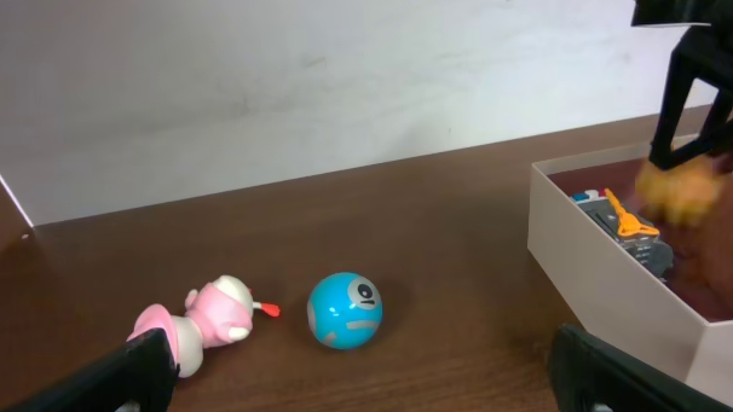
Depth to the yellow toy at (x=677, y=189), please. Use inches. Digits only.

12

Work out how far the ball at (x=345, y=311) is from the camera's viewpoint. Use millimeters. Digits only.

286

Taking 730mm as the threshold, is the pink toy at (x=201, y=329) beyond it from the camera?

No.

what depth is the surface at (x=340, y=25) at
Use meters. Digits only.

0.53

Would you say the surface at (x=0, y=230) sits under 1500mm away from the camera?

Yes.

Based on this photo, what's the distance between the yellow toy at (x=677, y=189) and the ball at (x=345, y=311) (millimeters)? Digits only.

272

